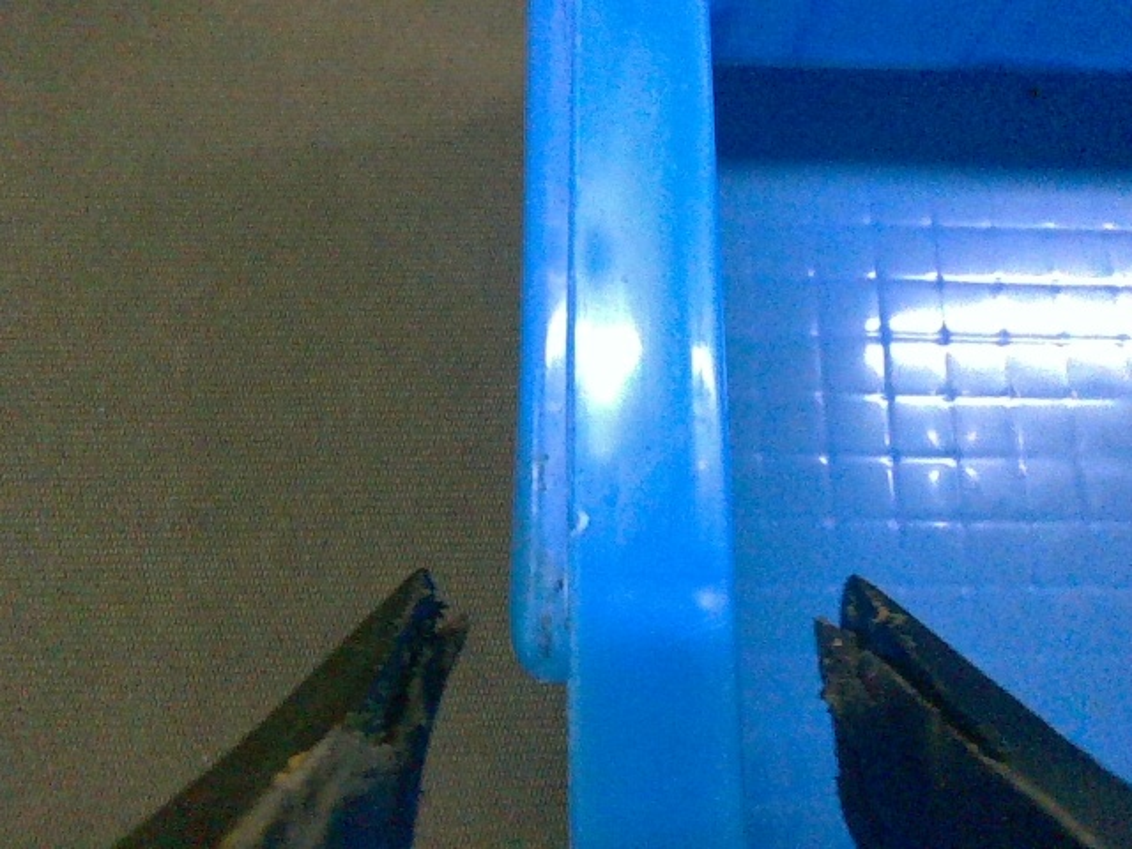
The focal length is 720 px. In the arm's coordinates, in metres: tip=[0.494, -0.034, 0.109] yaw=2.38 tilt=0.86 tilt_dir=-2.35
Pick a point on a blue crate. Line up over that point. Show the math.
Blue crate: pixel (878, 198)
Spot straight below the gripper: (644, 602)
Error right in the image ≈ 0.099 m
Error up in the image ≈ 0.148 m
Image right, in the arm's axes = (cos(yaw), sin(yaw)) = (cos(2.38), sin(2.38)) = (-0.724, 0.690)
Image up, in the arm's axes = (-sin(yaw), cos(yaw)) = (-0.690, -0.724)
Move = error right × image right + error up × image up = 0.099 × (-0.724, 0.690) + 0.148 × (-0.690, -0.724) = (-0.174, -0.039) m
New position = tip + move = (0.494, -0.034) + (-0.174, -0.039) = (0.320, -0.073) m
Distance to move = √((-0.174)² + (-0.039)²) = 0.178 m
Lined up before the move (within 0.02 m)? 0.178 ≥ 0.02, so no
